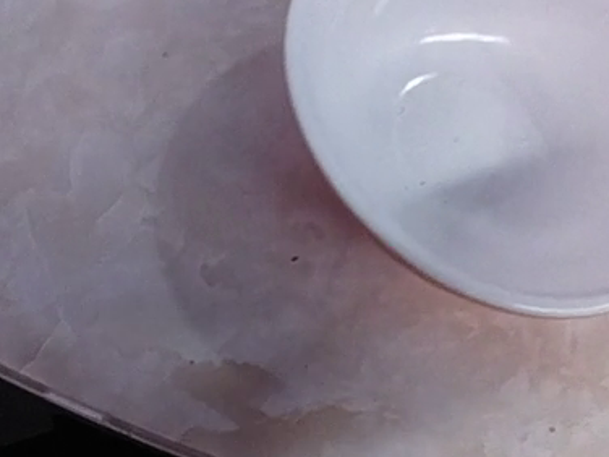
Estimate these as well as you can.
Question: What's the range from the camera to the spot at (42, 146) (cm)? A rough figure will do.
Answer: The camera is 16 cm from the spot at (42, 146).

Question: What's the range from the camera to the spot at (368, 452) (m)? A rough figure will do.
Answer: Maybe 0.15 m.

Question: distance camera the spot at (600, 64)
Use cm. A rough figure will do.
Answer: Somewhere near 16 cm.

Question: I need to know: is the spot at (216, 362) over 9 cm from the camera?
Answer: Yes

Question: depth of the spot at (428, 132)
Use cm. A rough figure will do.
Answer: About 17 cm.

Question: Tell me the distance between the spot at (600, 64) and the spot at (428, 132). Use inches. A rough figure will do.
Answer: Just about 2 in.

